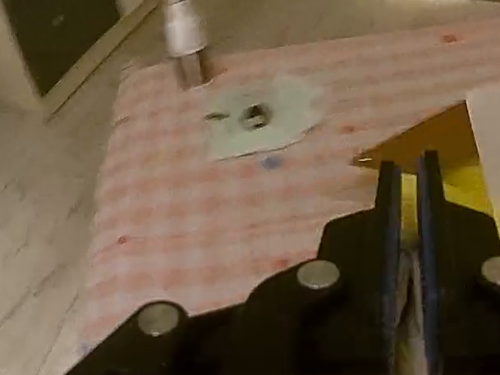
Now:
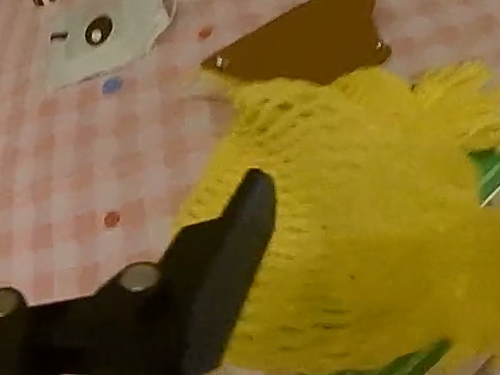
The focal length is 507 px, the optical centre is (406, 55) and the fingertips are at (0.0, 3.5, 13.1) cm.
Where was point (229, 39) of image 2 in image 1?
[377, 138]
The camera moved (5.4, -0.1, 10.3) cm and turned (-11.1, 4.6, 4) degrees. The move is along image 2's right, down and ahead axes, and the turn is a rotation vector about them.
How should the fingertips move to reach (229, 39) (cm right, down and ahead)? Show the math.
Match in image 1: (377, 138)
Lens distortion: small
With the camera's turn undone = (377, 138) rotated by (11.1, -4.6, -4) degrees = (339, 43)
Parallax in x = 339 − 229 = 110 px
Pixels from centre = 339 − 406 = -67 px
Depth = (focal length × move right − pixels from centre × move ahead) / parallax = (507 × 5.4 − (-67) × 10.3) / 110 = (2737.8 − (-690.1)) / 110 = 3427.9 / 110 = 31.2 cm
Right of the camera ≈ -11.4 cm
Down from the camera ≈ -1.0 cm
From the fingertips = (right, down, depth) − fingertips = (-11.4, -1.0, 31.2) − (0.0, 3.5, 13.1) = (-11.4, -4.5, 18.1) cm
Between the fingers? no
